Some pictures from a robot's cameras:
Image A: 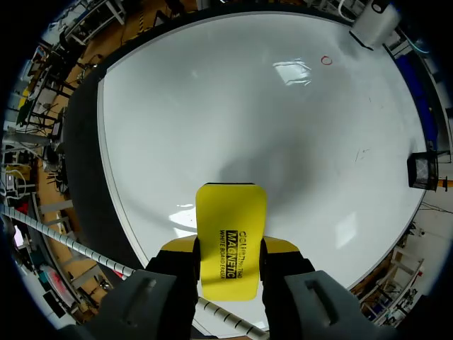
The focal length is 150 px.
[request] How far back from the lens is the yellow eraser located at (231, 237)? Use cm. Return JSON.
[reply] {"result_cm": 9.2}
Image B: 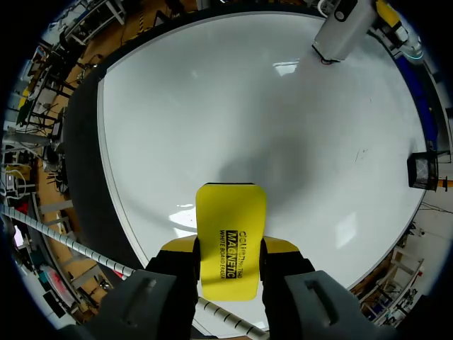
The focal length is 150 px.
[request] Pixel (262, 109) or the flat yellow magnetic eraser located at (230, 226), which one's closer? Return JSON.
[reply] {"result": "flat yellow magnetic eraser located at (230, 226)"}
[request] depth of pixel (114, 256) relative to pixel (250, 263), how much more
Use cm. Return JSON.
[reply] {"result_cm": 7.3}
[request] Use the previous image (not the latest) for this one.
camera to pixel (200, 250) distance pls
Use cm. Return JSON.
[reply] {"result_cm": 9.2}
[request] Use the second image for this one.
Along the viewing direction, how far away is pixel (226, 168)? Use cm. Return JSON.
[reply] {"result_cm": 15.8}
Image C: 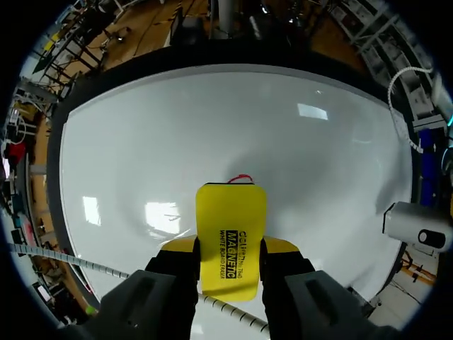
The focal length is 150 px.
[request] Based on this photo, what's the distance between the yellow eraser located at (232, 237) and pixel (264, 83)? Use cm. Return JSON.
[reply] {"result_cm": 17.9}
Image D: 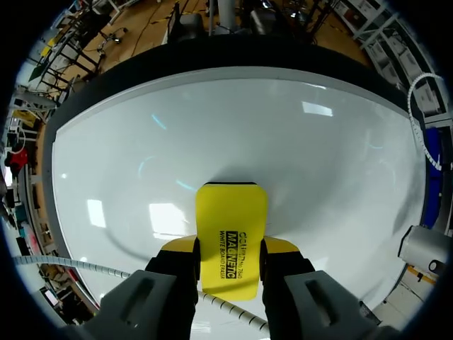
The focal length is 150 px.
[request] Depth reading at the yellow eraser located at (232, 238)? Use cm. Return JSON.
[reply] {"result_cm": 9.2}
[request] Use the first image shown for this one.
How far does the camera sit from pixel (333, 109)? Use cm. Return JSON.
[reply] {"result_cm": 15.5}
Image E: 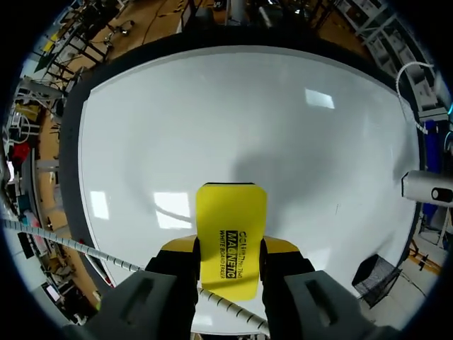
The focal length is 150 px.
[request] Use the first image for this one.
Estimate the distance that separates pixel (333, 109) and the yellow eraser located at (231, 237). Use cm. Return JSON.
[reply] {"result_cm": 19.9}
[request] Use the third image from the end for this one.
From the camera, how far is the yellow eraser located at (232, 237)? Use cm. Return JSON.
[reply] {"result_cm": 9.2}
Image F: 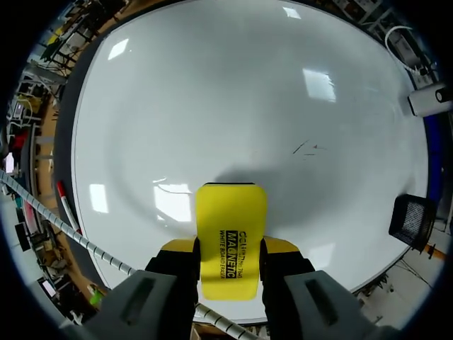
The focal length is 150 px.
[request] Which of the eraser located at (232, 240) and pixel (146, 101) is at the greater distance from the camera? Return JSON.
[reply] {"result": "pixel (146, 101)"}
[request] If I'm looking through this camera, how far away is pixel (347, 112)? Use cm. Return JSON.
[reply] {"result_cm": 13.0}
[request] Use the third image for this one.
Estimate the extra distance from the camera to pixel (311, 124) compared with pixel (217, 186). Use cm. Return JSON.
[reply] {"result_cm": 6.9}
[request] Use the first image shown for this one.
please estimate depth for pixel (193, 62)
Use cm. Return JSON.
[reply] {"result_cm": 15.7}
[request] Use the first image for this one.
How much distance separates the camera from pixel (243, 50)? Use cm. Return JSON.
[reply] {"result_cm": 15.6}
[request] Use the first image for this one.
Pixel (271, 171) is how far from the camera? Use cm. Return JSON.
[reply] {"result_cm": 15.7}
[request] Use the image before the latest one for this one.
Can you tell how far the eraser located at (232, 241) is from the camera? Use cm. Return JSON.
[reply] {"result_cm": 9.3}
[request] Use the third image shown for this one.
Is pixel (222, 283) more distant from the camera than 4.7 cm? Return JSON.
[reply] {"result": true}
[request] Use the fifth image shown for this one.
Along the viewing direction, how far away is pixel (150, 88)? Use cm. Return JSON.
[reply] {"result_cm": 17.0}
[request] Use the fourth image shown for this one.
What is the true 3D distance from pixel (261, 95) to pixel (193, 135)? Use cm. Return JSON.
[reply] {"result_cm": 7.2}
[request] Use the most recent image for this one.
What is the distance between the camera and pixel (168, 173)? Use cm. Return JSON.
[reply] {"result_cm": 14.1}
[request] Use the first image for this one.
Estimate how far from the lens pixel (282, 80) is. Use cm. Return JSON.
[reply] {"result_cm": 15.6}
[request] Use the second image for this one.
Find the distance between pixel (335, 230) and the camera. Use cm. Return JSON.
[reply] {"result_cm": 15.6}
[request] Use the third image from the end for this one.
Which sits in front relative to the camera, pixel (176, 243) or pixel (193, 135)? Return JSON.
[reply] {"result": "pixel (176, 243)"}
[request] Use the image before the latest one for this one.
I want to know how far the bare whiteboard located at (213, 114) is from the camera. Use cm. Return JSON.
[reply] {"result_cm": 17.0}
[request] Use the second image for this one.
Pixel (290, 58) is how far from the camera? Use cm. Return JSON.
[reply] {"result_cm": 15.4}
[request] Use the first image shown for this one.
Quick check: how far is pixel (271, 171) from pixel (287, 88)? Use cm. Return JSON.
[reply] {"result_cm": 10.8}
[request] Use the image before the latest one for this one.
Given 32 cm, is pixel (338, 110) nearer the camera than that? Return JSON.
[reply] {"result": true}
